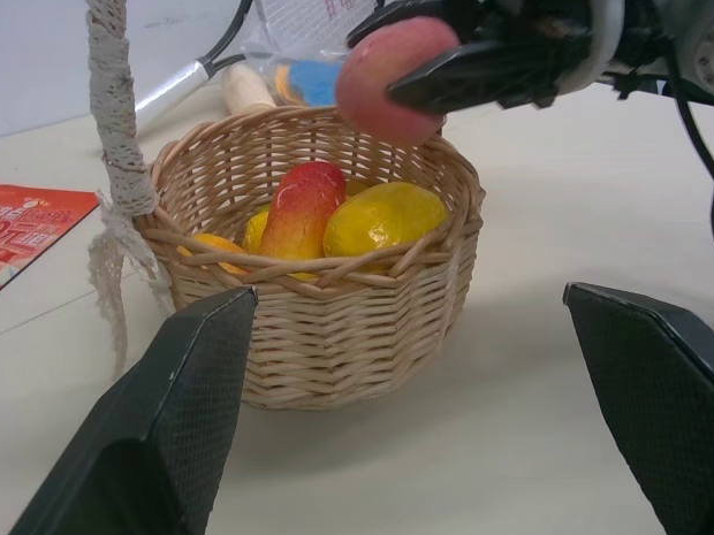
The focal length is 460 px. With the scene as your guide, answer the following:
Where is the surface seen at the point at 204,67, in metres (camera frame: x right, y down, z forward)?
(-0.188, -0.248, 0.557)

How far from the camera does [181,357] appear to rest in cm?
6.6

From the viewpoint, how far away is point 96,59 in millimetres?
168

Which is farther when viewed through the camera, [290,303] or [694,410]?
[290,303]

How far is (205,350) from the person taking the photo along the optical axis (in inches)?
2.85

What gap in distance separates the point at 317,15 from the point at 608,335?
75.6 centimetres

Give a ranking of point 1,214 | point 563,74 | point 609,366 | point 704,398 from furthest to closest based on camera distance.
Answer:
point 1,214 > point 563,74 > point 609,366 > point 704,398

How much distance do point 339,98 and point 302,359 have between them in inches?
4.97

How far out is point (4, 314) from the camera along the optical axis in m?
0.319

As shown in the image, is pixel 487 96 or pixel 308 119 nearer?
pixel 487 96

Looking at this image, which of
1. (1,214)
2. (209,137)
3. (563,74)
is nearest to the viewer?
(563,74)

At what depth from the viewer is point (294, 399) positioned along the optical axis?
24.2 centimetres

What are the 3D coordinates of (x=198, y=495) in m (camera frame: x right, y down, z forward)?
(-0.023, 0.034, 0.067)

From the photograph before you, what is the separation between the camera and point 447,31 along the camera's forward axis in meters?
0.198

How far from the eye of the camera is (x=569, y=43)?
18.5 centimetres

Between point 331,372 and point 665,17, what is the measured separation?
0.231 m

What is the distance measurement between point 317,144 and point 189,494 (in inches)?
12.09

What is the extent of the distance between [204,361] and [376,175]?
0.942ft

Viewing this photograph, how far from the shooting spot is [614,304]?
0.083 metres

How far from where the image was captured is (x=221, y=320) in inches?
3.18

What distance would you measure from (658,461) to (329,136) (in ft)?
1.010

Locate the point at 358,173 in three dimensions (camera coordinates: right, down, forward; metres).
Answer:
(0.001, -0.073, 0.351)
